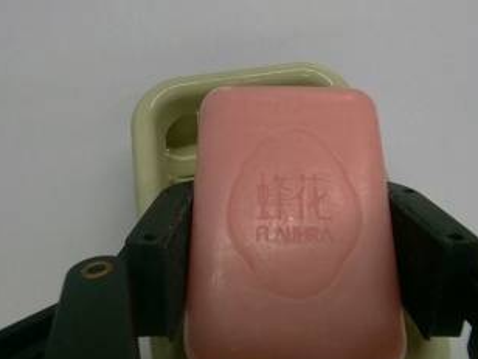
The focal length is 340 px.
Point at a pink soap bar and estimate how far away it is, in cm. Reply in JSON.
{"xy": [294, 308], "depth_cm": 7.3}
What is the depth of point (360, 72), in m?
0.173
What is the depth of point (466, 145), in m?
0.159
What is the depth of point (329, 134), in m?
0.085
